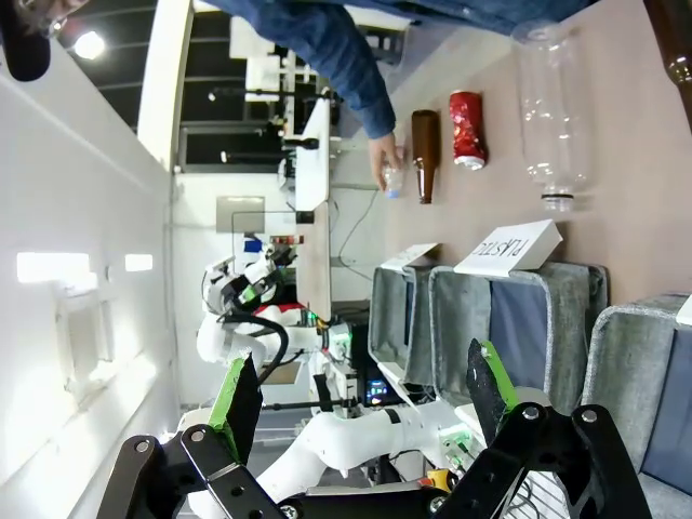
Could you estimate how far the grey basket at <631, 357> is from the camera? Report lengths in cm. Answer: ~30.7 cm.
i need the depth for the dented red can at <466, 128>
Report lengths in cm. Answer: ~60.8 cm.
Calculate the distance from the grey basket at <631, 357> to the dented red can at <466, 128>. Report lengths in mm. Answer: ~446 mm.
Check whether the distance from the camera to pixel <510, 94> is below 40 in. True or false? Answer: True.
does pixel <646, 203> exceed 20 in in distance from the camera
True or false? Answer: False.
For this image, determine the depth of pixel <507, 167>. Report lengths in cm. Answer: ~56.1 cm.
